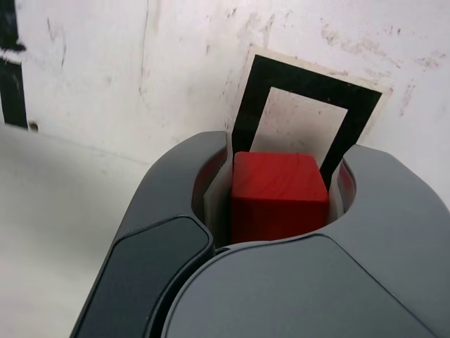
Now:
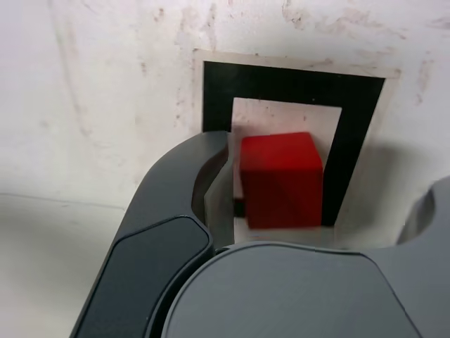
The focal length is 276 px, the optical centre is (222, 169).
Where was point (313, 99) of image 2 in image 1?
[328, 99]
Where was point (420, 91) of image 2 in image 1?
[403, 107]
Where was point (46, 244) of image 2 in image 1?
[69, 190]
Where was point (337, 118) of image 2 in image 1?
[343, 117]
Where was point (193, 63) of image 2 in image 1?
[247, 54]
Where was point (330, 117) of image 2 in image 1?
[338, 115]
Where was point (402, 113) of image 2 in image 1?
[389, 121]
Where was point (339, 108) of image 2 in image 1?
[346, 110]
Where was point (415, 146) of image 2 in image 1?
[393, 148]
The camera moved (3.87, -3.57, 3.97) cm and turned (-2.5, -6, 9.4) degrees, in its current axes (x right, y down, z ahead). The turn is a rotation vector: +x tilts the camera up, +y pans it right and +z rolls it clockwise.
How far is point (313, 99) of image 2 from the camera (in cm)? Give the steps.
Match in image 1: (328, 99)
Lens distortion: small
Corrected for the turn = (328, 99) rotated by (2.5, 6, -9.4) degrees = (349, 63)
Disparity in x = 349 - 313 = 36 px
Pixels from centre = 349 - 222 = 127 px
Depth = (focal length * move right - pixels from centre * move ahead) / disparity = (276 * 3.87 - 127 * 3.97) / 36 = (1068.12 - 504.19) / 36 = 563.93 / 36 = 15.7 cm
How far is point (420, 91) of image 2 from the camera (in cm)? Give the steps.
Match in image 1: (403, 107)
Lens distortion: small
Corrected for the turn = (403, 107) rotated by (2.5, 6, -9.4) degrees = (435, 55)
Disparity in y = 55 - 91 = -36 px
Pixels from centre = 55 - 169 = -114 px
Depth = (focal length * move down - pixels from centre * move ahead) / disparity = (276 * (-3.57) - (-114) * 3.97) / (-36) = (-985.32 - (-452.58)) / (-36) = -532.74 / (-36) = 14.8 cm
